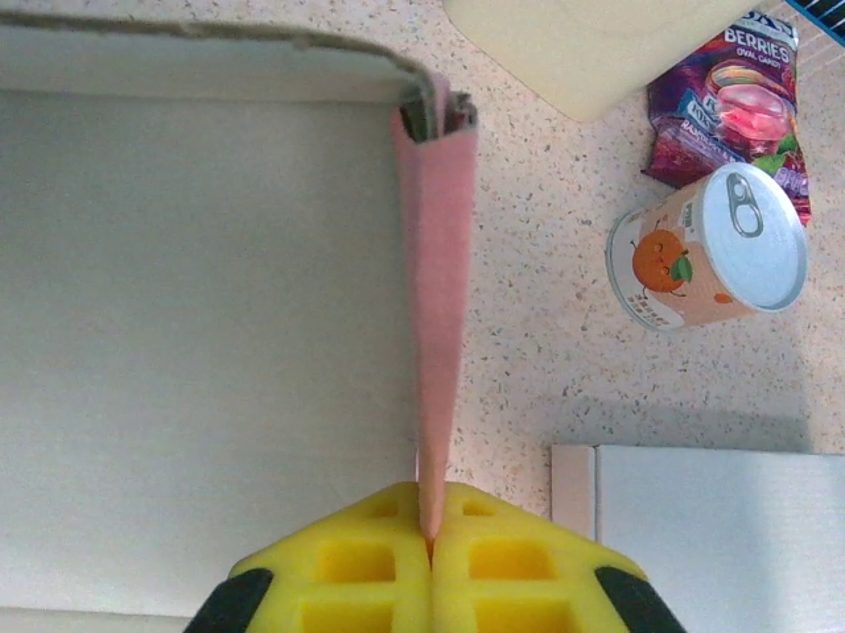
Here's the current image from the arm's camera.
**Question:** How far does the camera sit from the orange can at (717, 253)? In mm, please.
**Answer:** 236 millimetres

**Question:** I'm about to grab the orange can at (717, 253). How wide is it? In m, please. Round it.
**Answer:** 0.07 metres

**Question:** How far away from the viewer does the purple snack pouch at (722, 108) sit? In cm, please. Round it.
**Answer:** 32 centimetres

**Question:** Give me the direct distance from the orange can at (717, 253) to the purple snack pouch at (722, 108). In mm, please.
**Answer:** 139 millimetres

